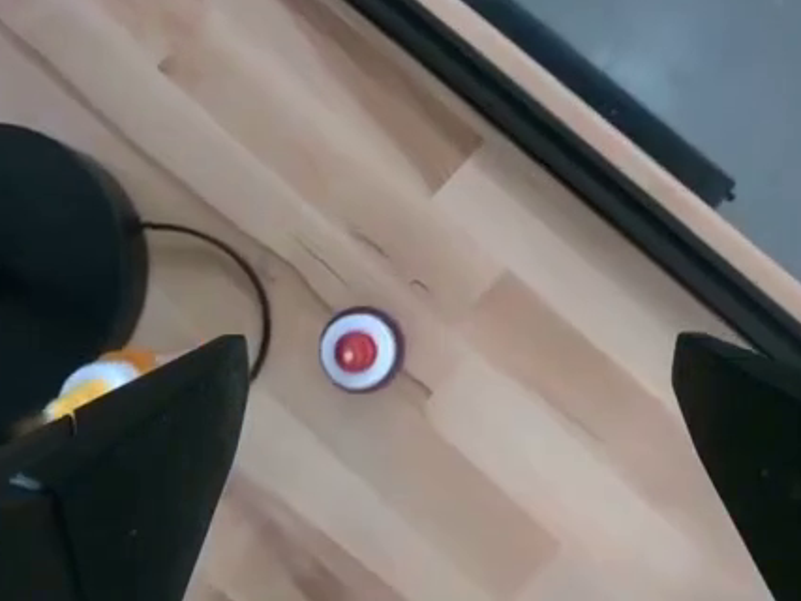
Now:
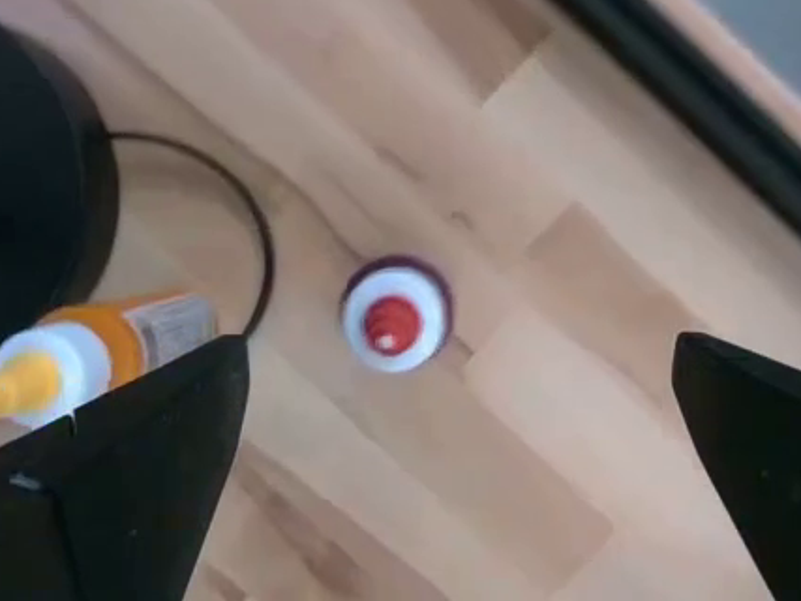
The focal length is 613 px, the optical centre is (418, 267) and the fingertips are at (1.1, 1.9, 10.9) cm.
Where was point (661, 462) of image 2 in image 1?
[594, 485]
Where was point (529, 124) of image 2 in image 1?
[470, 211]
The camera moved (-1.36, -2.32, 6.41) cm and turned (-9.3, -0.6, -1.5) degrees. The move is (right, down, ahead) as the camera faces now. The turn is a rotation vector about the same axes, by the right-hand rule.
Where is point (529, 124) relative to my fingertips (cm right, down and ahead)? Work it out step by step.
Match in image 1: (470, 211)
Lens distortion: small
Without the rotation = (470, 211) rotated by (9.3, 0.6, 1.5) degrees = (481, 110)
Disparity in x = 481 - 529 = -48 px
Pixels from centre = 481 - 418 = 63 px
Depth = (focal length * move right - pixels from centre * move ahead) / disparity = (613 * (-1.36) - 63 * 6.41) / (-48) = (-833.68 - 403.83) / (-48) = -1237.51 / (-48) = 25.8 cm
Right of the camera = (x - centre x) * depth / focal length = (529 - 418) * 25.8 / 613 = 4.7 cm
Down from the camera = (y - centre y) * depth / focal length = (124 - 267) * 25.8 / 613 = -6.0 cm
Offset = (right, down, depth) - fingertips = (4.7, -6.0, 25.8) - (1.1, 1.9, 10.9) = (3.6, -7.9, 14.9) cm
Between the fingers? no
